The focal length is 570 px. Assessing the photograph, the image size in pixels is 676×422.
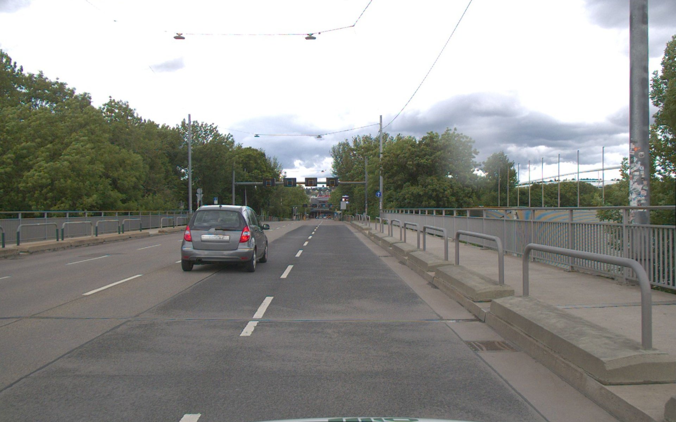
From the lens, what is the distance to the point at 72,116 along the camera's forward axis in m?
37.4

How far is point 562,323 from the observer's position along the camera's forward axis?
5935 mm

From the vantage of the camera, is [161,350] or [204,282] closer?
[161,350]

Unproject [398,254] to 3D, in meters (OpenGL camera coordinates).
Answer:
(1.76, -1.45, -18.30)

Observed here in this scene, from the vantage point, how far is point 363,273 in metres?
13.7

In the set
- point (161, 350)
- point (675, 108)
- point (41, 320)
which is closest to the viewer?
point (161, 350)

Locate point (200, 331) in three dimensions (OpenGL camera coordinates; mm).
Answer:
(-1792, -1476, -7116)

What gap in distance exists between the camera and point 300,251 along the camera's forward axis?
809 inches

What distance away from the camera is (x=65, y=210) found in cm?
3457

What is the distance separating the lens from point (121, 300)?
30.8 ft

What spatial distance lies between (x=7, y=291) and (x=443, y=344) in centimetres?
861

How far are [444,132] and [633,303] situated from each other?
69.6 meters

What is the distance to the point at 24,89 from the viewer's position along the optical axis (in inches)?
2224

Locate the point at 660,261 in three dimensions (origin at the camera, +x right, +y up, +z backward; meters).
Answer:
(5.03, -0.81, -9.02)

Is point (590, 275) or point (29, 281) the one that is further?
point (29, 281)

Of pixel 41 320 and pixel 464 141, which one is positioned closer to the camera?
pixel 41 320

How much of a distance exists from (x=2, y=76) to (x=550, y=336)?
53534 millimetres

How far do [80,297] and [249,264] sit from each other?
4072mm

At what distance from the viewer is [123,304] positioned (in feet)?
29.2

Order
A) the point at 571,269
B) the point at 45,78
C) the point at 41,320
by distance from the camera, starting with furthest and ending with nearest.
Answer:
the point at 45,78 > the point at 571,269 > the point at 41,320

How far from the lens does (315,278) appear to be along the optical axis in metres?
12.6

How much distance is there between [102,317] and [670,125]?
10.4 metres

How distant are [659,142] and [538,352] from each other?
705cm
